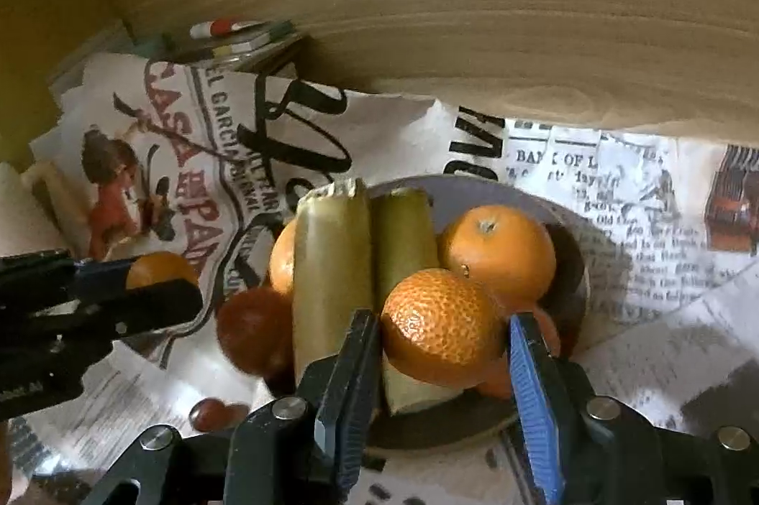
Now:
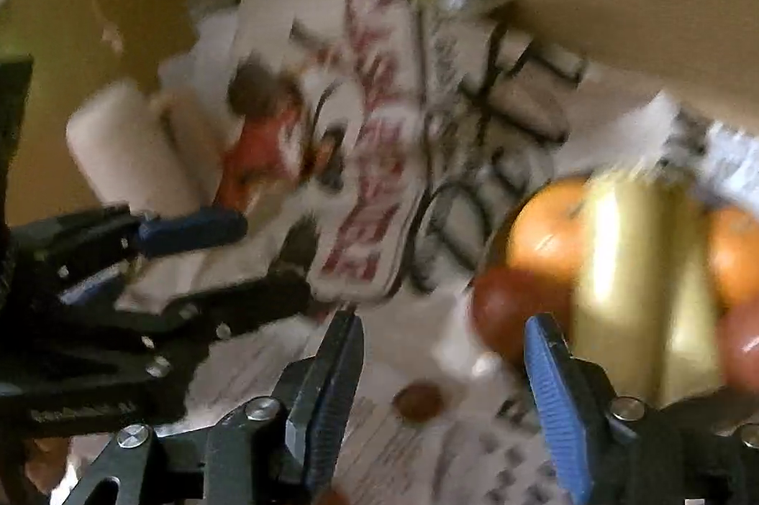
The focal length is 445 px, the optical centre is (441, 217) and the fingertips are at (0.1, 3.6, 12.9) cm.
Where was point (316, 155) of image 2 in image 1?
[153, 206]
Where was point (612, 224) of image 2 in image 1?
[309, 240]
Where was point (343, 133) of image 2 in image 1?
[168, 185]
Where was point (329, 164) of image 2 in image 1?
[163, 212]
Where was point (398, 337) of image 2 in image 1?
[204, 360]
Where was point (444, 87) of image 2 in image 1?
[225, 134]
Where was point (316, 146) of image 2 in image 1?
[152, 197]
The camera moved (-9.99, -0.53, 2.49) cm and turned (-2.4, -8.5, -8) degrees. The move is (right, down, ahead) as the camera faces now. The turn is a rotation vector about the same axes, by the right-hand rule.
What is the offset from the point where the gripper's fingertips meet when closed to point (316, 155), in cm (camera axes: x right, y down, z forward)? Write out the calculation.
In image 1: (153, 206)
Lens distortion: too large to triangulate
Depth ~ 34.8 cm
Right of the camera ~ -10.1 cm
Down from the camera ~ -5.0 cm
Offset = (right, down, depth) - fingertips = (-10.1, -5.0, 34.8) - (0.1, 3.6, 12.9) = (-10.2, -8.6, 21.9) cm
Would the fingertips close on that exact spot? no
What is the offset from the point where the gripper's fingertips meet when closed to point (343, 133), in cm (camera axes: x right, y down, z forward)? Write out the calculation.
In image 1: (168, 185)
Lens distortion: too large to triangulate
Depth ~ 33.2 cm
Right of the camera ~ -7.5 cm
Down from the camera ~ -6.4 cm
Offset = (right, down, depth) - fingertips = (-7.5, -6.4, 33.2) - (0.1, 3.6, 12.9) = (-7.6, -10.0, 20.3) cm
Would the fingertips close on that exact spot? no
